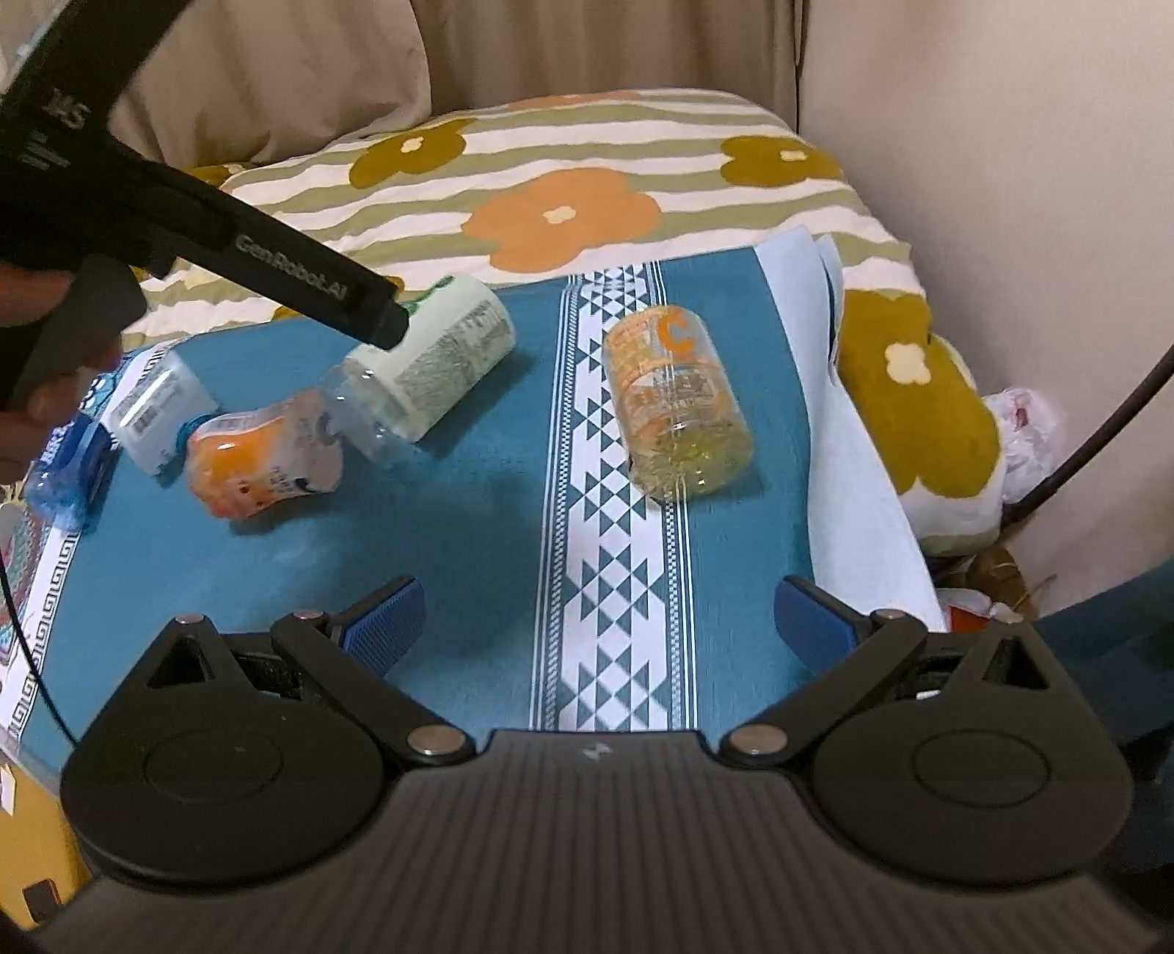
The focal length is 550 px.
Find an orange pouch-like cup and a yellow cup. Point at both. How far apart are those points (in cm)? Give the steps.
Orange pouch-like cup: at (257, 463), depth ≈ 24.4 cm
Yellow cup: at (679, 404), depth ≈ 23.3 cm
Difference across the image ≈ 21.2 cm
Depth difference = 24.4 - 23.3 = 1.1 cm
Total distance = √(difference across the image² + depth difference²) = √(21.2² + 1.1²) = 21.2 cm
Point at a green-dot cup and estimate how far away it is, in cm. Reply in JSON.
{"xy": [434, 368], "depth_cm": 27.3}
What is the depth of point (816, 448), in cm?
23.9
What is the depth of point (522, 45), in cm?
104.2
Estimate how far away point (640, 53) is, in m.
1.066
